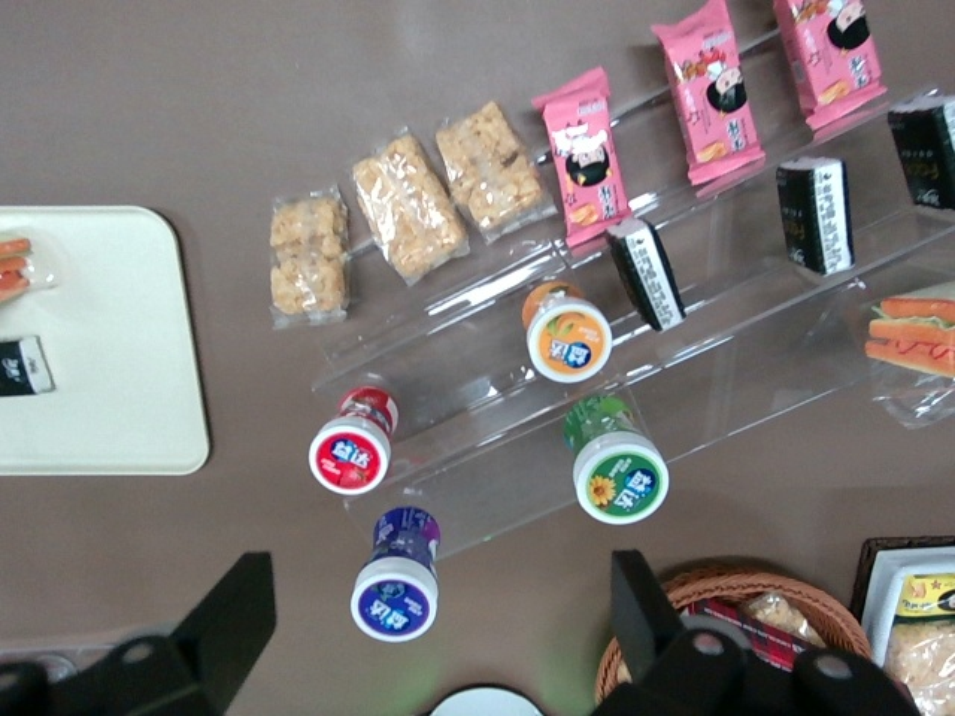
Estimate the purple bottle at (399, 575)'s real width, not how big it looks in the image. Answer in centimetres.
The purple bottle at (399, 575): about 5 cm.
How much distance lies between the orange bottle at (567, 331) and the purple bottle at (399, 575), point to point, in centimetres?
I'd say 19 cm.
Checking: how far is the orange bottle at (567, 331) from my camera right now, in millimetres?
Depth: 371 mm.
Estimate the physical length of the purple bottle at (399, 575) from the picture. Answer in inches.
It's about 4 in long.
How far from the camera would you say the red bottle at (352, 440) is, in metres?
Close to 0.39 m.
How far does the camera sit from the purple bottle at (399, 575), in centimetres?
That's 36 cm.
